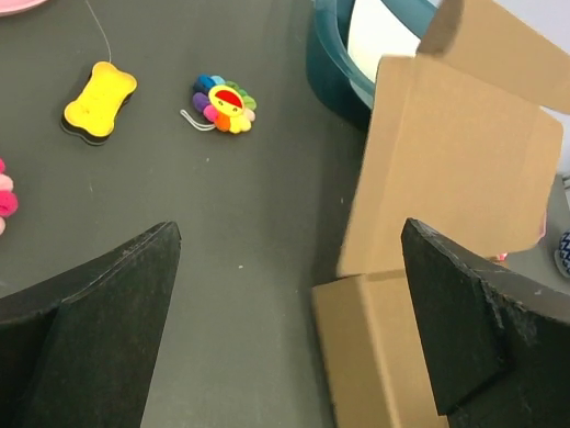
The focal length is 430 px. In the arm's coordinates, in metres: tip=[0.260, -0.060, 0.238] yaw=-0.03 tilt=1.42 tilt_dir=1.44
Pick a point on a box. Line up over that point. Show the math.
Box: at (456, 187)
Going straight down, the gripper lands at: (115, 328)
Offset right in the image ≈ 0.239 m
Offset up in the image ≈ 0.128 m
Image right, in the arm's axes = (cos(yaw), sin(yaw)) = (cos(-0.03), sin(-0.03)) = (1.000, -0.030)
Image up, in the arm's axes = (-sin(yaw), cos(yaw)) = (0.030, 1.000)
Move = offset right × image right + offset up × image up = 0.239 × (1.000, -0.030) + 0.128 × (0.030, 1.000) = (0.243, 0.121) m
Target = tip + move = (0.260, -0.060) + (0.243, 0.121) = (0.503, 0.061) m
Distance to move = √(0.243² + 0.121²) = 0.271 m
Lined up already (within 0.02 m)? 0.271 ≥ 0.02, so no
